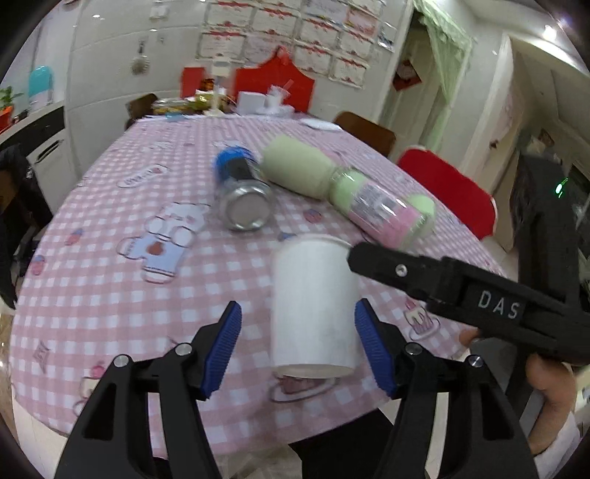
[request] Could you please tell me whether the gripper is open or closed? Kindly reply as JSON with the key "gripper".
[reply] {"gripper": "open"}
[request] When you look at this picture and think about how far things are from the camera, which would you say is nearer, the pale green bottle at pixel column 299, row 171 or the spot at column 179, row 357? Return JSON.
[reply] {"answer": "spot at column 179, row 357"}
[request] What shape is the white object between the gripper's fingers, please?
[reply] Roughly cylindrical
[request] How do the spot at pixel column 379, row 210 and the spot at column 288, row 69 compare, which is closer to the camera? Return JSON.
[reply] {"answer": "spot at pixel column 379, row 210"}
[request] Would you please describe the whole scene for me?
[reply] A robotic gripper with dark arms and blue pads reaches over a long table covered with a checked cloth, with a white cylindrical object between its fingers. A can and some bottles lie nearby, and more items are gathered at the far end of the table. Behind it are chairs, a wall with rows of papers and a doorway with a light green curtain.
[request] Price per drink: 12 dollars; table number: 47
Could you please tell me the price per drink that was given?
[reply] 12 dollars
[request] Depth of the spot at column 318, row 193 from the viewer (millimetres)? Return JSON.
[reply] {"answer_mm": 322}
[request] depth from camera for the pink checked tablecloth at pixel column 111, row 280
In millimetres, please. Return JSON.
[reply] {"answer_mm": 162}
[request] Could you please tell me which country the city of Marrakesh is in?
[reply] Morocco
